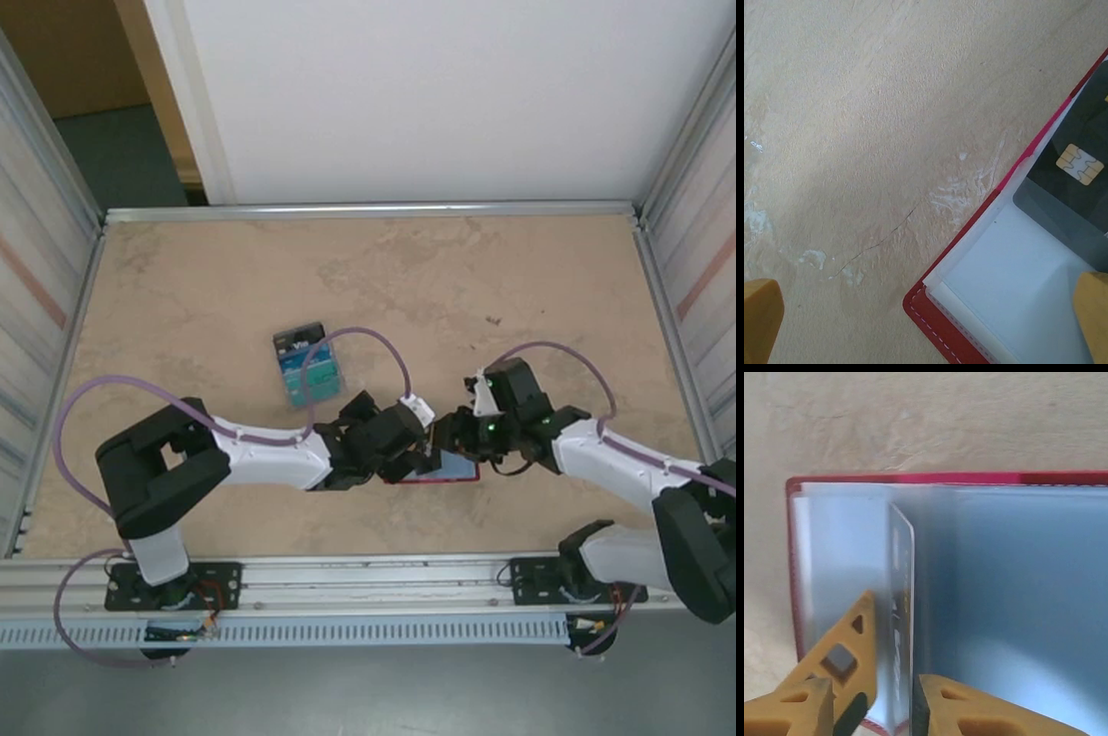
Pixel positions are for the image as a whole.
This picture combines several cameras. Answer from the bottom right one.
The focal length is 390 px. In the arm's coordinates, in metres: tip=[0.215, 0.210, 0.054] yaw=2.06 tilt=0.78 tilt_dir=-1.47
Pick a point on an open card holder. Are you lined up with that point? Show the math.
Open card holder: at (1034, 616)
Going straight down, the gripper lands at: (957, 645)
Gap right in the image ≈ 0.023 m
Gap up in the image ≈ 0.015 m
Image right, in the arm's axes = (cos(yaw), sin(yaw)) = (cos(2.06), sin(2.06)) = (-0.470, 0.883)
Image up, in the arm's axes = (-sin(yaw), cos(yaw)) = (-0.883, -0.470)
Move = gap right × image right + gap up × image up = 0.023 × (-0.470, 0.883) + 0.015 × (-0.883, -0.470) = (-0.024, 0.013) m
New position = tip + move = (0.215, 0.210) + (-0.024, 0.013) = (0.191, 0.223) m
Distance to move = √((-0.024)² + 0.013²) = 0.027 m
Lined up (within 0.02 m)? 0.027 ≥ 0.02, so no
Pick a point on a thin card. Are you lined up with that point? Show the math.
Thin card: at (902, 575)
Going straight down, the gripper lands at: (957, 645)
Gap right in the image ≈ -0.017 m
Gap up in the image ≈ 0.021 m
Image right, in the arm's axes = (cos(yaw), sin(yaw)) = (cos(2.06), sin(2.06)) = (-0.470, 0.883)
Image up, in the arm's axes = (-sin(yaw), cos(yaw)) = (-0.883, -0.470)
Move = gap right × image right + gap up × image up = -0.017 × (-0.470, 0.883) + 0.021 × (-0.883, -0.470) = (-0.011, -0.025) m
New position = tip + move = (0.215, 0.210) + (-0.011, -0.025) = (0.204, 0.185) m
Distance to move = √((-0.011)² + (-0.025)²) = 0.027 m
Lined up (within 0.02 m)? 0.027 ≥ 0.02, so no
